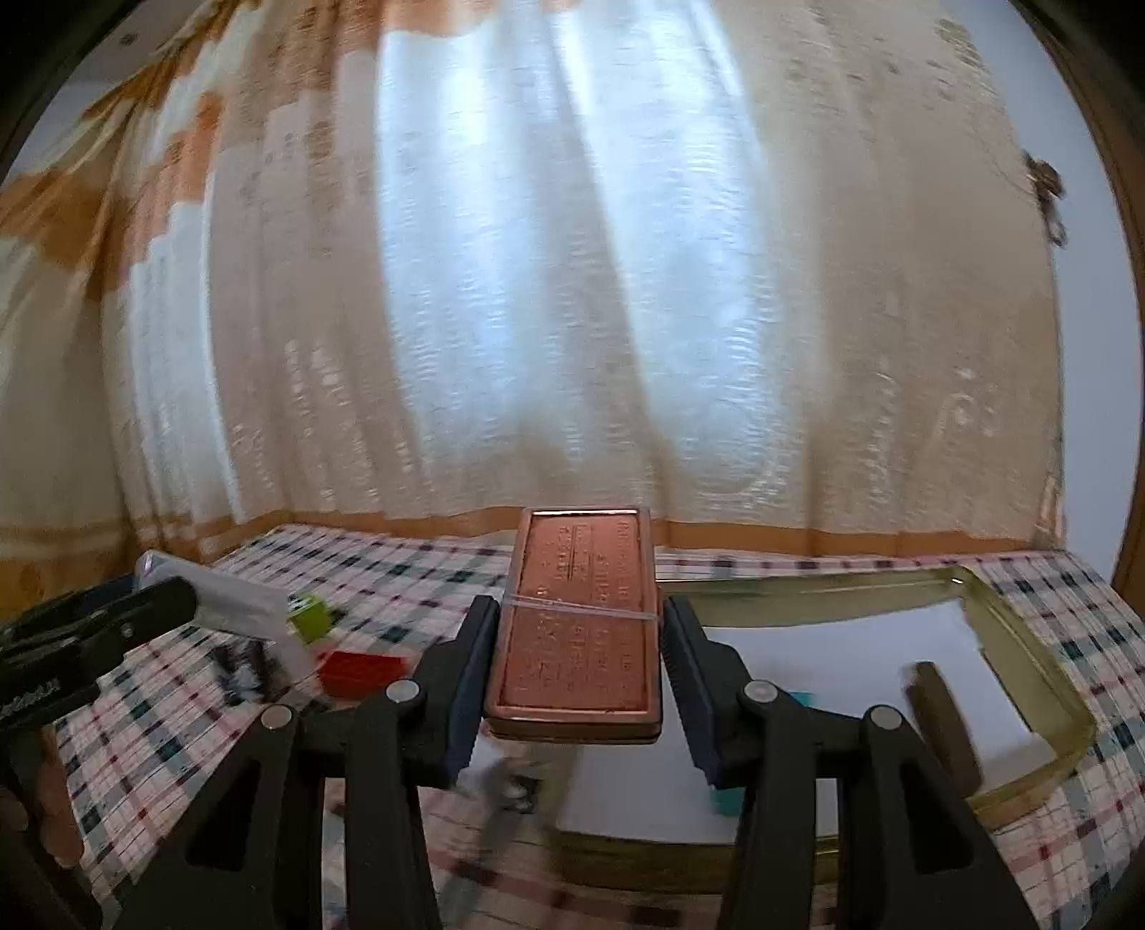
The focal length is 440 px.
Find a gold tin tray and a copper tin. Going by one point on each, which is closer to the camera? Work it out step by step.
Gold tin tray: pixel (617, 853), depth ≈ 12.0 cm
Copper tin: pixel (570, 676), depth ≈ 9.8 cm
Depths: 9.8 < 12.0
Closer to the camera: copper tin
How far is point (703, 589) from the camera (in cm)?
29.8
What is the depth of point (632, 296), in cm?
37.8
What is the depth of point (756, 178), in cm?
28.7
